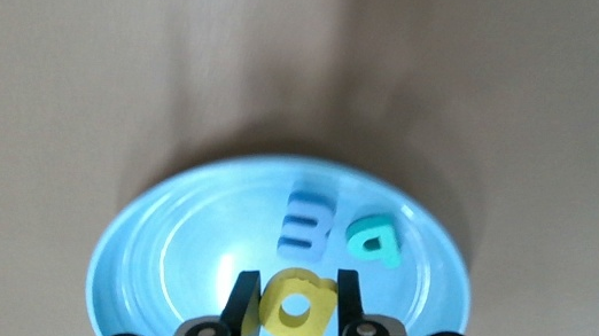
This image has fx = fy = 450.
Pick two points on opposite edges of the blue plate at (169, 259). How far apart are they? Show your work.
Actual size ≈ 16.8 cm
Edges: (93, 254), (456, 247)
Size in pixels = √((456 - 93)² + (254 - 247)²) = 363 px
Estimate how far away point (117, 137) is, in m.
0.209
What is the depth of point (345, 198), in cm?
21.6
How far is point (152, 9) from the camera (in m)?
0.183
